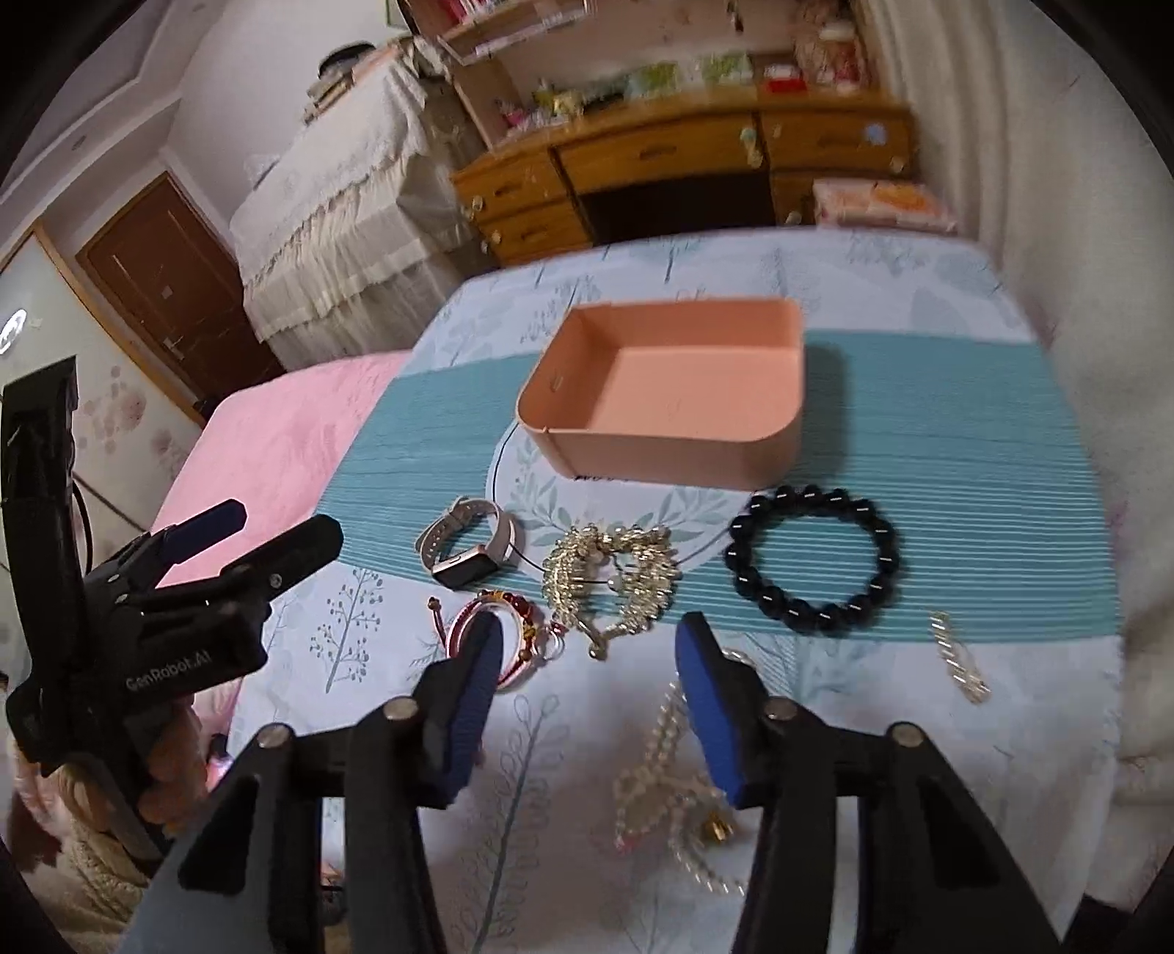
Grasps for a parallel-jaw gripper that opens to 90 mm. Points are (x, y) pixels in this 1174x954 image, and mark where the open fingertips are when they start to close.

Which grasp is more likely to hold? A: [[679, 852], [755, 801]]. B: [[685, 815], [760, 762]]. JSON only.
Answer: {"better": "A", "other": "slips"}

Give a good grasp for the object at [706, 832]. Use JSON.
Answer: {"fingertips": [[688, 849], [743, 802]]}

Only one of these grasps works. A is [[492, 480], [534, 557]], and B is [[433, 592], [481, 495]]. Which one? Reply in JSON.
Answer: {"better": "B", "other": "slips"}

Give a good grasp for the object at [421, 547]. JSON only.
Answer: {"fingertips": [[432, 593], [509, 495]]}

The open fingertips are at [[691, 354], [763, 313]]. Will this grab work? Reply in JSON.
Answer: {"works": true}

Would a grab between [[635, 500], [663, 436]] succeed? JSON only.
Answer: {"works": true}

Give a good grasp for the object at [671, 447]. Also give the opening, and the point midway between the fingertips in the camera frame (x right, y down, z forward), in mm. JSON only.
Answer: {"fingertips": [[770, 370], [836, 371]], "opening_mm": 45, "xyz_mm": [138, -87, 258]}

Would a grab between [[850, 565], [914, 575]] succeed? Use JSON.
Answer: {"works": true}

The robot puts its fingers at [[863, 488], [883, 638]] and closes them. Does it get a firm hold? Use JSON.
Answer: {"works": true}

